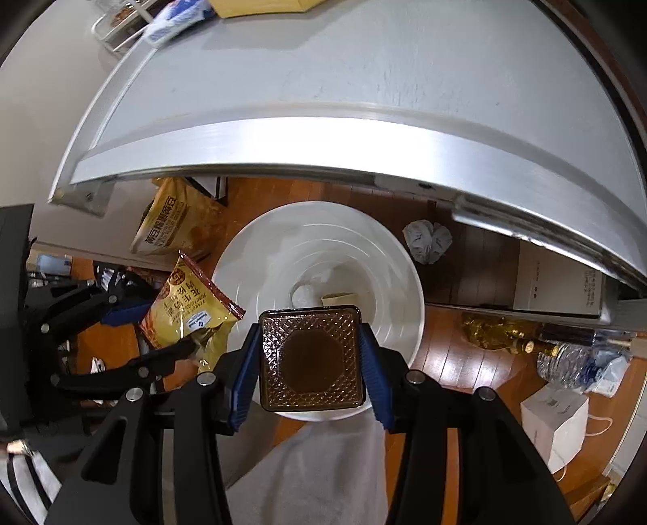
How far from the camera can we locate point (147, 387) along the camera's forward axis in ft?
0.377

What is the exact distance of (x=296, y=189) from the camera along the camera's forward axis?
0.846 metres

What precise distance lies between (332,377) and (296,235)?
11.00 inches

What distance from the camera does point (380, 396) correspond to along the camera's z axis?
74mm

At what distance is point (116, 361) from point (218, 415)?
1432mm

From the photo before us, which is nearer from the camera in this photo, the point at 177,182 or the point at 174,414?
the point at 174,414

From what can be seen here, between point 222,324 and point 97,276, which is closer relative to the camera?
point 222,324

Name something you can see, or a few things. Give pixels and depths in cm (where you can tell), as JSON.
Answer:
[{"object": "flour bag", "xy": [170, 222], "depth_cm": 64.9}, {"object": "grey metal table", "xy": [364, 81], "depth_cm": 6.5}, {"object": "crumpled white scrap", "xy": [303, 294], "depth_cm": 46.5}, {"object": "white box", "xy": [554, 420]}, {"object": "crumpled grey wad", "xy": [426, 240], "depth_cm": 68.0}, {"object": "brown square tray", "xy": [311, 359], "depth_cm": 10.7}]

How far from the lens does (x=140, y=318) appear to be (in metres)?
0.156

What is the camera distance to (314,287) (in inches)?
18.56

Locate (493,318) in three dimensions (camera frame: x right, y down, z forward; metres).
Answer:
(0.531, 0.135, 0.576)

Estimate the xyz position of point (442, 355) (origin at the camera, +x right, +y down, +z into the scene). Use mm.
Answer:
(420, 266, 686)

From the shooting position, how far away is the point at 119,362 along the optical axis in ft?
3.153

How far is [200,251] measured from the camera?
2.737 ft

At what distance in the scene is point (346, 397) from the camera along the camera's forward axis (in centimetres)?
10.2

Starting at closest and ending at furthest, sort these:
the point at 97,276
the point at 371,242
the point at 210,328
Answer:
the point at 210,328, the point at 371,242, the point at 97,276

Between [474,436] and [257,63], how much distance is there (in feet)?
0.518
